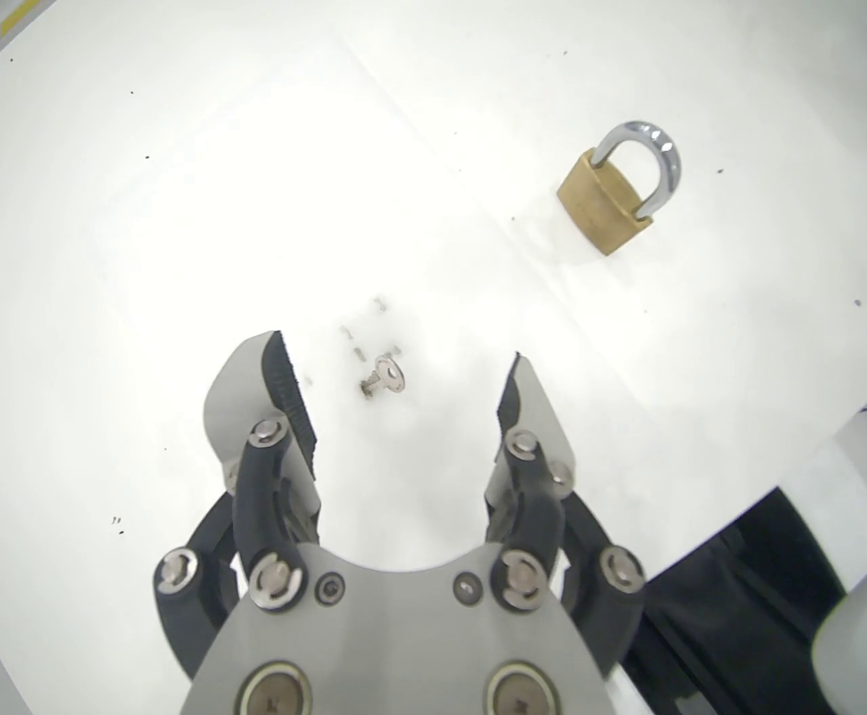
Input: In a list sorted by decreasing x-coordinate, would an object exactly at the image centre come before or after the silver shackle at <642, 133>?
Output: after
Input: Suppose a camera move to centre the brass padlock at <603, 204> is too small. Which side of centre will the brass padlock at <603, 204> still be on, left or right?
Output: right
